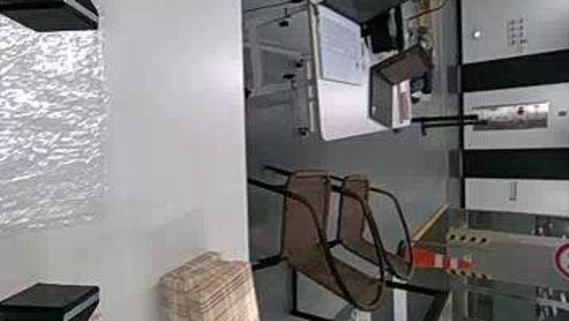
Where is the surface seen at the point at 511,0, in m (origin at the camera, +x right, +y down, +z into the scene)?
(5.084, -3.594, 8.033)

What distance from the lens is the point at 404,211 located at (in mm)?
4854

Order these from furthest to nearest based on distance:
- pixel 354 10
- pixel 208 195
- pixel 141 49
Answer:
pixel 354 10 → pixel 208 195 → pixel 141 49

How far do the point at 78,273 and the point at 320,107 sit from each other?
89.1cm

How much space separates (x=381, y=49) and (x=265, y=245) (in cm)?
128.3

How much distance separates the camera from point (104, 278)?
0.421 m

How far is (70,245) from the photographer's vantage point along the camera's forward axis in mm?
387

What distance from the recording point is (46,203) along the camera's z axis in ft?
1.082

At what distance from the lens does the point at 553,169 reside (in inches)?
314.81

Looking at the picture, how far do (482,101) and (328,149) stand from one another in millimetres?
7395

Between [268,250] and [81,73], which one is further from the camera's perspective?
[268,250]

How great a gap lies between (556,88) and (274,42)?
8287 mm

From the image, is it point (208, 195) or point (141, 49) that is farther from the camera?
point (208, 195)

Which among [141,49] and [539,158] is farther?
[539,158]

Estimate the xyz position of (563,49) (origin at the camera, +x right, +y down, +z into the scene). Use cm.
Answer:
(591.9, -236.9, 768.5)

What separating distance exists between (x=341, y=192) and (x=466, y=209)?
8309 mm

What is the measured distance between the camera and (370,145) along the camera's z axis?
12.185 ft

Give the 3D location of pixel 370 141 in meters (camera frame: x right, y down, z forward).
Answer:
(0.890, -0.196, 3.716)

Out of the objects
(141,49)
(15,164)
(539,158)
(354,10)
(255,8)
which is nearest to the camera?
(15,164)

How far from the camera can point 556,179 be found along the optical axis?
798.3cm

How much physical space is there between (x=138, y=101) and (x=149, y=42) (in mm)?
87

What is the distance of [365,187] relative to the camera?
7.387ft

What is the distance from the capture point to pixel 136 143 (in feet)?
1.510
